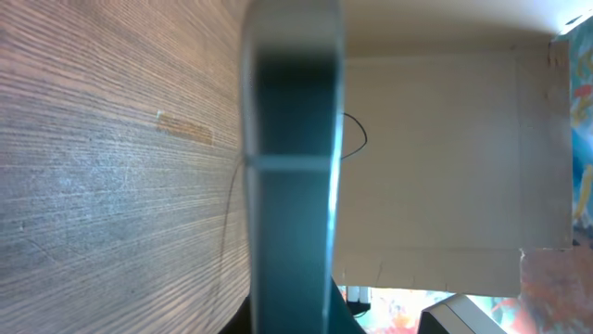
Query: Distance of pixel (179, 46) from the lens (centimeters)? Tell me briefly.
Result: The estimated depth of pixel (179, 46) from the camera is 25.2 cm.
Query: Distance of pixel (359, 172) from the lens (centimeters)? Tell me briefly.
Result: The estimated depth of pixel (359, 172) from the camera is 98.8 cm.
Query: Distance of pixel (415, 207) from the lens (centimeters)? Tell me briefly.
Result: The estimated depth of pixel (415, 207) from the camera is 95.7 cm.
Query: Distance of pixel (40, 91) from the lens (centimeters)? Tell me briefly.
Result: The estimated depth of pixel (40, 91) from the camera is 14.3 cm.
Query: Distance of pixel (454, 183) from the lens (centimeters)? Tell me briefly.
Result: The estimated depth of pixel (454, 183) from the camera is 94.1 cm.
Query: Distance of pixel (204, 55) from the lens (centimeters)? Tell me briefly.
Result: The estimated depth of pixel (204, 55) from the camera is 29.4 cm.
